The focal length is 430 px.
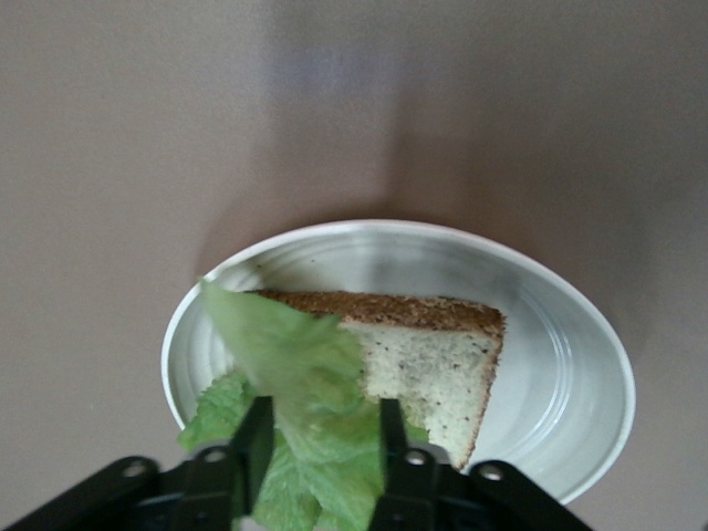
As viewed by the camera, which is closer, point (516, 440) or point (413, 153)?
point (413, 153)

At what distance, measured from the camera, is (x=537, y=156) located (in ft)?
0.465

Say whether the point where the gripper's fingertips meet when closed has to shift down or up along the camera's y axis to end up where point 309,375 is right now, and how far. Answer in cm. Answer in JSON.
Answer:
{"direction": "up", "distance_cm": 2.1}

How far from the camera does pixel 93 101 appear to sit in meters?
0.151

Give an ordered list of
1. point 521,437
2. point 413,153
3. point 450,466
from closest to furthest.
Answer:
point 450,466 → point 413,153 → point 521,437

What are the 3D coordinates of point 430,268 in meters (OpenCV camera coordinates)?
(0.028, 0.000, 0.160)

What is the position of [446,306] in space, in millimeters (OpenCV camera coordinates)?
(34, 15, 165)

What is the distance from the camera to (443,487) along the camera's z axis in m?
0.110

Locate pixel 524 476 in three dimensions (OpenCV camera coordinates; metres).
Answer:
(0.043, 0.053, 0.108)

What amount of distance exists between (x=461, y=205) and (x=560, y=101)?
45 millimetres

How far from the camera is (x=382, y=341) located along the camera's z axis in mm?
171

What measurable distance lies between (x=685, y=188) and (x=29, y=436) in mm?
381

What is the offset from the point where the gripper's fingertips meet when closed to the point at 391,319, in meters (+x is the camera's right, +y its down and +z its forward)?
(0.024, -0.040, 0.000)

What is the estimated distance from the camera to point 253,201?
6.48 inches

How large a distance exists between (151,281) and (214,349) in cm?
4.3

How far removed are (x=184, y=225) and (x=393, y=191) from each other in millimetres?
86

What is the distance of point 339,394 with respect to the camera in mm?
154

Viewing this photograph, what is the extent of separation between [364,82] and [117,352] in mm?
187

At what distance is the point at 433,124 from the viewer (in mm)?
140

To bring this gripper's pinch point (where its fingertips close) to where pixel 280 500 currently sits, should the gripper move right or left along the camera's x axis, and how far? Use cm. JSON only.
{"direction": "left", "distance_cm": 1.9}

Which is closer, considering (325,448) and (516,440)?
(325,448)

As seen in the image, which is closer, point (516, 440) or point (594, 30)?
point (594, 30)

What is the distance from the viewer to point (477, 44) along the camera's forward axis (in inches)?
4.97

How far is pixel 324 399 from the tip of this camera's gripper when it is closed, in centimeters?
1.7

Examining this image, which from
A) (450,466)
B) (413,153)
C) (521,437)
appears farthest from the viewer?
(521,437)

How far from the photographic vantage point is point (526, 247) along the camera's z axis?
0.526 ft

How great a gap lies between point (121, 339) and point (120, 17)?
0.492 ft
